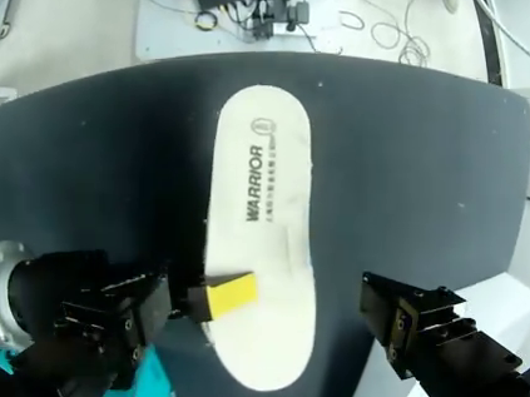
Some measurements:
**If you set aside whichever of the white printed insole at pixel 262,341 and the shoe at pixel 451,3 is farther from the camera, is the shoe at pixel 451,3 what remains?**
no

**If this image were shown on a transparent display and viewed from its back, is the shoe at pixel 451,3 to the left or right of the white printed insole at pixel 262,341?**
left

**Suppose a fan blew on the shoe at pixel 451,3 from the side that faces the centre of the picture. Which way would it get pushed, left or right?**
right

